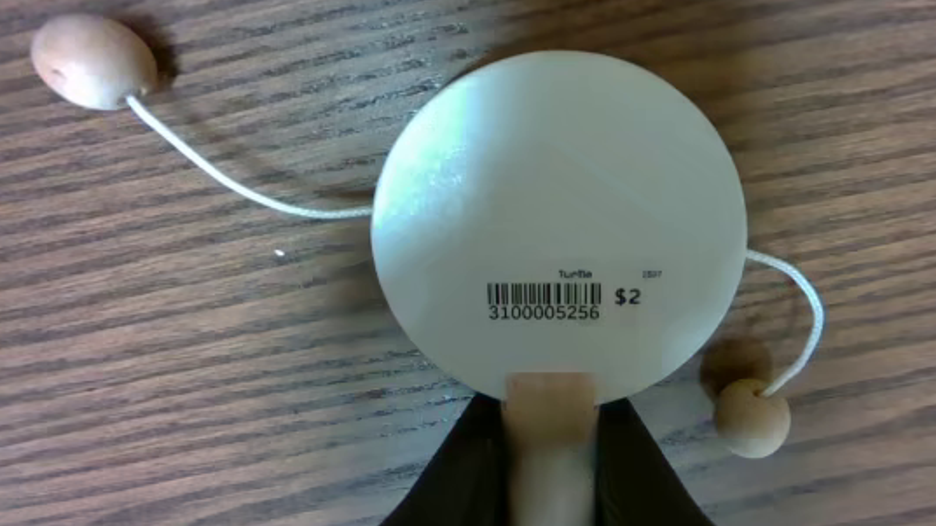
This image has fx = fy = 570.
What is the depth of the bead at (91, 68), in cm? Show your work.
Actual span ≈ 1.1 cm
Opposite edges: (80, 103), (108, 20)
Apparent span = √((108 − 80)² + (103 − 20)²) = 88 px
Depth = focal length × actual span ÷ apparent span = 570 × 1.1 ÷ 88 = 7.1 cm
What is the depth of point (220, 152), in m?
0.080
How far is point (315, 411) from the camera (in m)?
0.096
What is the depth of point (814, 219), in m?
0.085
